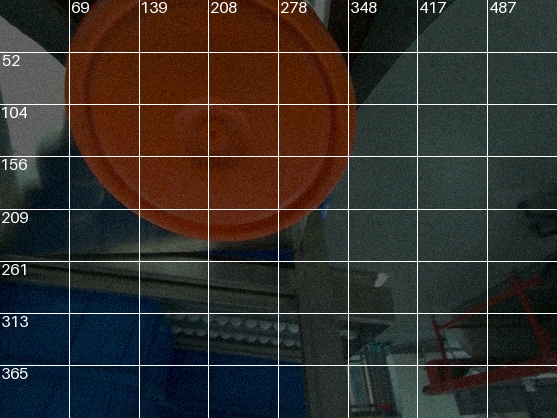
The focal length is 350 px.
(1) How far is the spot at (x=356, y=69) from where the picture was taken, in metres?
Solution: 0.068
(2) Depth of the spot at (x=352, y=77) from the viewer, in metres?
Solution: 0.070
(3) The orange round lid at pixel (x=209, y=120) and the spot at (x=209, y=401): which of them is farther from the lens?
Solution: spot at (x=209, y=401)
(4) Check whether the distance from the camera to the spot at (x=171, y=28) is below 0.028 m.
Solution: no
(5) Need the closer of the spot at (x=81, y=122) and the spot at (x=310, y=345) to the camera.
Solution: spot at (x=81, y=122)
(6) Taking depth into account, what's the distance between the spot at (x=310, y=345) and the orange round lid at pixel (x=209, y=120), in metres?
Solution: 0.580
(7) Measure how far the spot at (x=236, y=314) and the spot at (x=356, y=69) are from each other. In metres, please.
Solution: 0.840
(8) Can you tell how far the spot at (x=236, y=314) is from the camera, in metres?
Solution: 0.846
